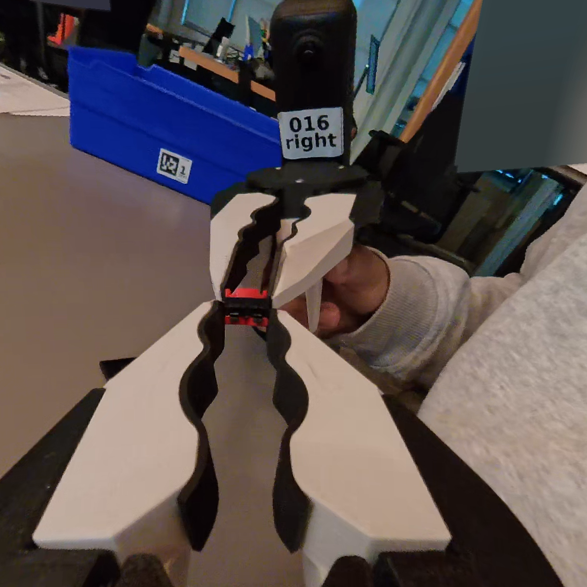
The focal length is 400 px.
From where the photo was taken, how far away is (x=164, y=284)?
33.3cm

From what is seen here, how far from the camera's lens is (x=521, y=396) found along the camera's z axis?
0.776ft

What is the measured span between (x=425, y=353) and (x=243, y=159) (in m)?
0.317

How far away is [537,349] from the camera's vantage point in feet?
0.836

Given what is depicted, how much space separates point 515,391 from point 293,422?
191 mm

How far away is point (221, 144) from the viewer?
1.652 ft

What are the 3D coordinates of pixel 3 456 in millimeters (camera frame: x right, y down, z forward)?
(-128, 72, 156)

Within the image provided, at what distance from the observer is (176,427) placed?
0.079m

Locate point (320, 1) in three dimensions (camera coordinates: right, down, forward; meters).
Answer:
(0.010, -0.144, 0.231)

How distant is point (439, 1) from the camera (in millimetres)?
5708

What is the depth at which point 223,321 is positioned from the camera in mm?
133

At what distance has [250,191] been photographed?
243 millimetres

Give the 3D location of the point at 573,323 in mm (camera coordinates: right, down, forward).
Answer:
(157, 21, 249)

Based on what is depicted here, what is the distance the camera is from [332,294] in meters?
0.292
